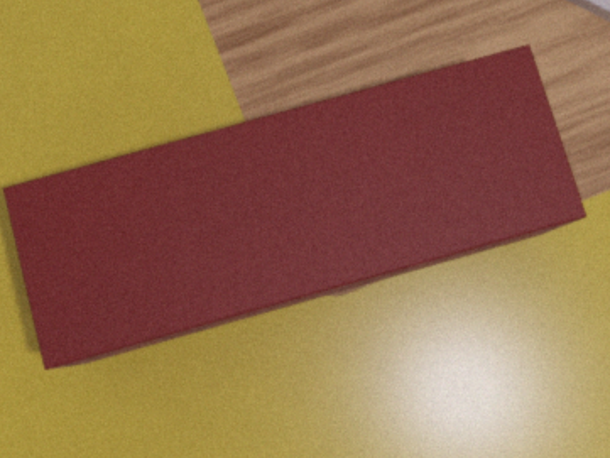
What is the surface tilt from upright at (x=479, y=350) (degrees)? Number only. 90
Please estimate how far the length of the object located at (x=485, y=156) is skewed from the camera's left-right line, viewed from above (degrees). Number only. 16
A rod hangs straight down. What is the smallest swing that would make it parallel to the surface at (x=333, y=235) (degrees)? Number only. 90
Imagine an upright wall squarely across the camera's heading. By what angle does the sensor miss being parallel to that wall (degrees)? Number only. 84
